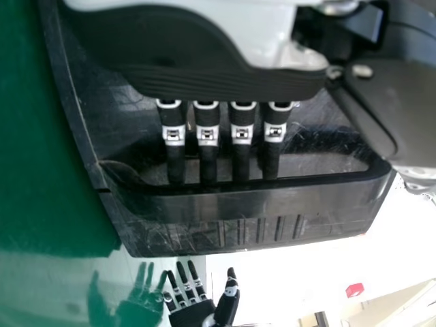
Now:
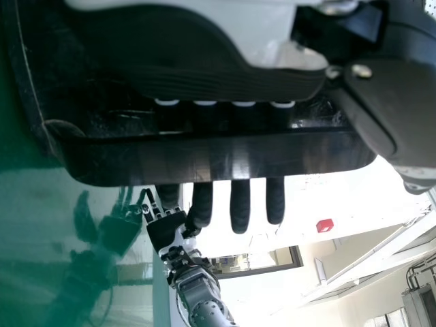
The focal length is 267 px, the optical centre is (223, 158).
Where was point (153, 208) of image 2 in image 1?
[176, 295]
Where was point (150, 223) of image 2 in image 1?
[173, 313]
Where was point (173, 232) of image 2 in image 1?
[200, 325]
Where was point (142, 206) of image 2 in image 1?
[163, 293]
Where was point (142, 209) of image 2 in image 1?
[163, 297]
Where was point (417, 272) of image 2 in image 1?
out of view
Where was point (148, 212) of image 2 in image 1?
[171, 300]
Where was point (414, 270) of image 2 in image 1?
out of view
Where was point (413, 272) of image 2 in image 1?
out of view
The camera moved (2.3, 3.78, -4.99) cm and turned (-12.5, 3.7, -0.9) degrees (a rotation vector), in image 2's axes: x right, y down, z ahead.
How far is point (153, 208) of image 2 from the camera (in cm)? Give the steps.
In image 1: (176, 295)
Lens distortion: too large to triangulate
Estimated depth: about 45.5 cm
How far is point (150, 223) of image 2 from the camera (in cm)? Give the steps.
In image 1: (173, 313)
Lens distortion: too large to triangulate
Estimated depth: about 43.1 cm
